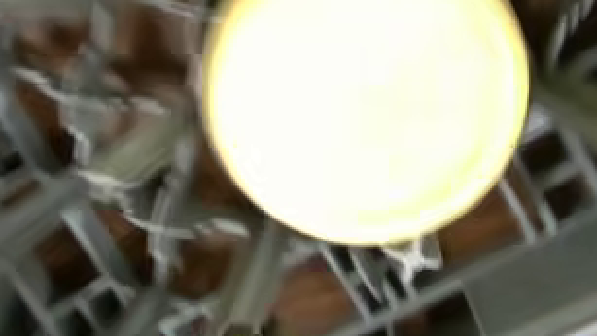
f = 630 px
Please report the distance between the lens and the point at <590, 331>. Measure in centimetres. 18.9 centimetres
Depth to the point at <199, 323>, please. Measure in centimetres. 25.9 centimetres
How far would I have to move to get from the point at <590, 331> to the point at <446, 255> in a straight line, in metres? 0.060 metres
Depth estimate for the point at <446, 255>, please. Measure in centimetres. 24.0 centimetres
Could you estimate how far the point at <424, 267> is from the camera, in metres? 0.240 metres
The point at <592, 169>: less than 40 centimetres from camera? yes
